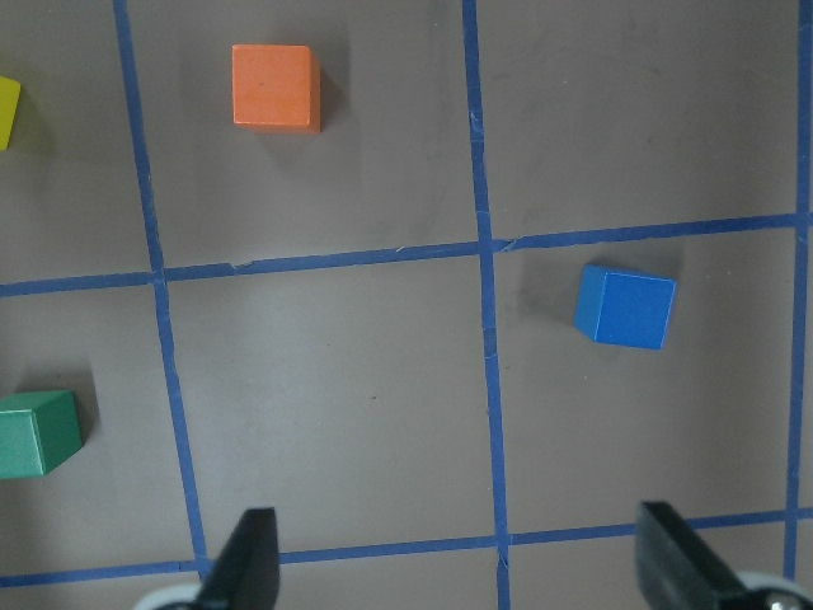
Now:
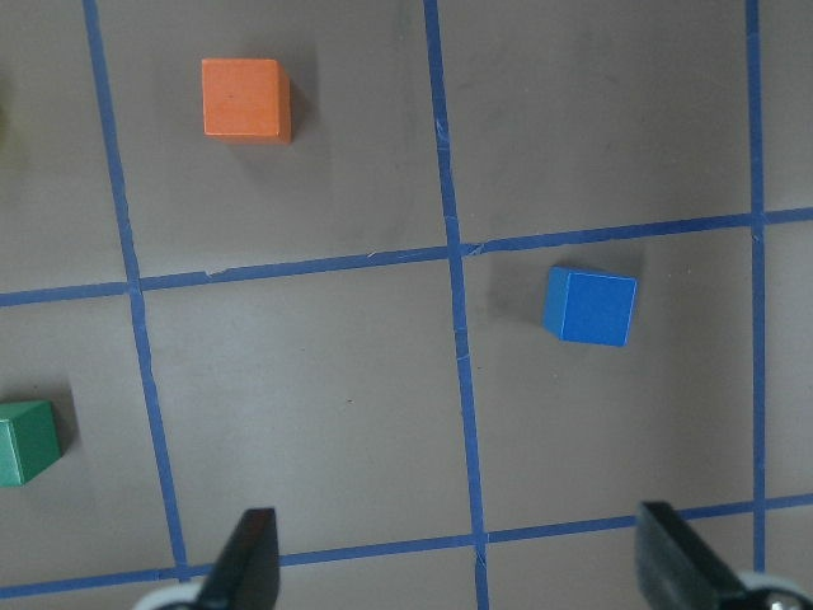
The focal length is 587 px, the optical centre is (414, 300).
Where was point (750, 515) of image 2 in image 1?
[781, 524]
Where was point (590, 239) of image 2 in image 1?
[626, 237]
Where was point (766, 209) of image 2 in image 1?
[811, 209]
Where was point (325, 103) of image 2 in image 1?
[356, 92]
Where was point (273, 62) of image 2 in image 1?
[305, 50]
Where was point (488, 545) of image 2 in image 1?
[511, 547]
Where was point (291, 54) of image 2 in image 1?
[322, 40]
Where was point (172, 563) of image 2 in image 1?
[191, 556]
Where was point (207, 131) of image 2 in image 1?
[236, 120]
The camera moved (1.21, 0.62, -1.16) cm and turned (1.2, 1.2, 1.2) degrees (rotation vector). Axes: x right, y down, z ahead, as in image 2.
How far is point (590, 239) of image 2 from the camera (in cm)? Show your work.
Same point in image 1: (626, 237)
Lens distortion: small
Corrected for the turn = (626, 237) rotated by (-1.2, -1.2, -1.2) degrees = (611, 246)
Parallax in x = 611 - 590 = 21 px
Pixels from centre = 611 - 414 = 197 px
Depth = (focal length * move right - pixels from centre * move ahead) / parallax = (587 * 1.21 - 197 * (-1.16)) / 21 = (710.27 - (-228.52)) / 21 = 938.79 / 21 = 44.7 cm
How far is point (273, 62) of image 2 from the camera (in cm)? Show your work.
Same point in image 1: (305, 50)
Lens distortion: small
Corrected for the turn = (305, 50) rotated by (-1.2, -1.2, -1.2) degrees = (288, 66)
Parallax in x = 288 - 273 = 15 px
Pixels from centre = 288 - 414 = -126 px
Depth = (focal length * move right - pixels from centre * move ahead) / parallax = (587 * 1.21 - (-126) * (-1.16)) / 15 = (710.27 - 146.16) / 15 = 564.11 / 15 = 37.6 cm
